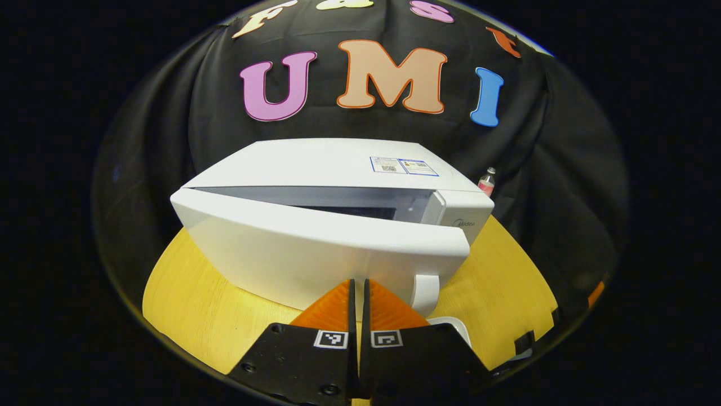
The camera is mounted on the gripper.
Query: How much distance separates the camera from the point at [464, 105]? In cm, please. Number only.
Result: 42.4
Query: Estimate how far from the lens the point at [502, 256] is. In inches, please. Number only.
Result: 13.9
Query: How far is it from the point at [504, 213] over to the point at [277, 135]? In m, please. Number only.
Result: 1.021
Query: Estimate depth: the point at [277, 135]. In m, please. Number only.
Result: 0.516
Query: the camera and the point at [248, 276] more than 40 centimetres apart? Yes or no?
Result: No.
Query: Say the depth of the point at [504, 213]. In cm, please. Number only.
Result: 66.0
